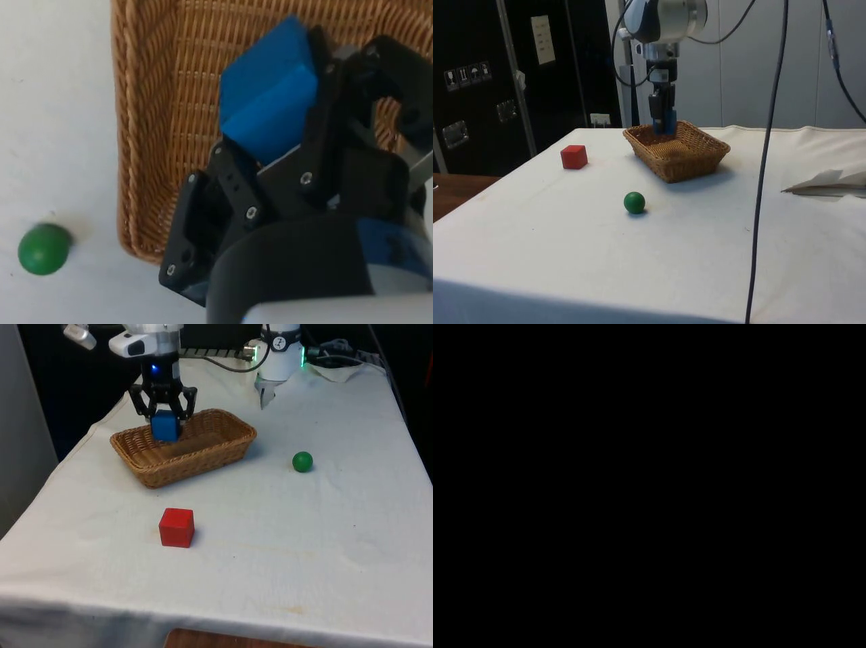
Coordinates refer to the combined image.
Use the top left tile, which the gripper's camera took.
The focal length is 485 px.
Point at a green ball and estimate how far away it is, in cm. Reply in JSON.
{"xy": [43, 247], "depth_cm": 42.8}
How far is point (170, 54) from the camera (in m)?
0.320
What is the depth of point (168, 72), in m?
0.326
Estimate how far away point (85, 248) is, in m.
0.476
